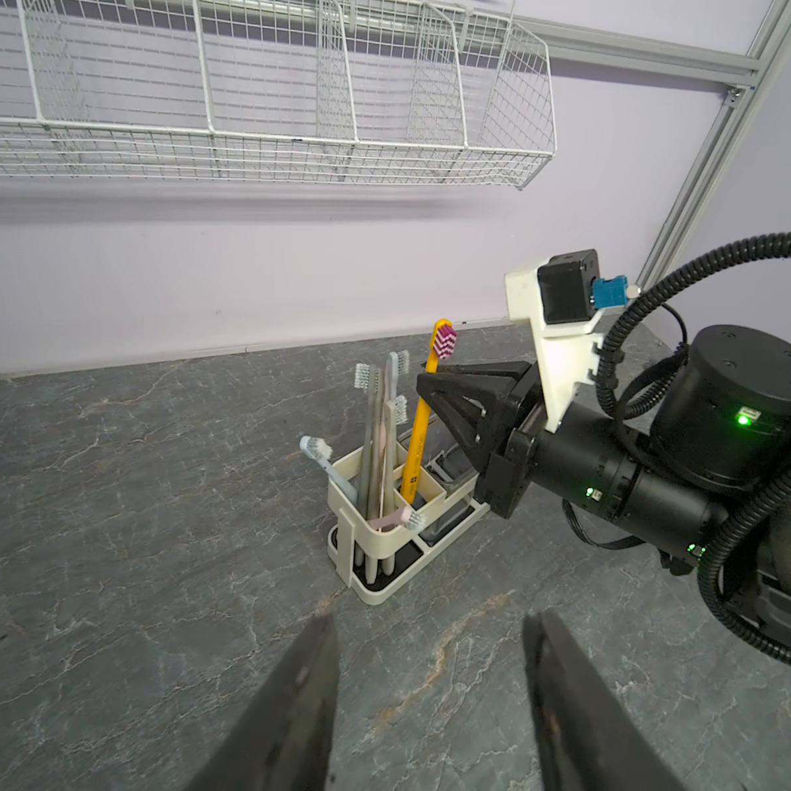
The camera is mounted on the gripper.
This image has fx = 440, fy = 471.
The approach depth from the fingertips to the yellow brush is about 221 millimeters.
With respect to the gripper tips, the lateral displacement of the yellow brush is 13 millimeters to the right.
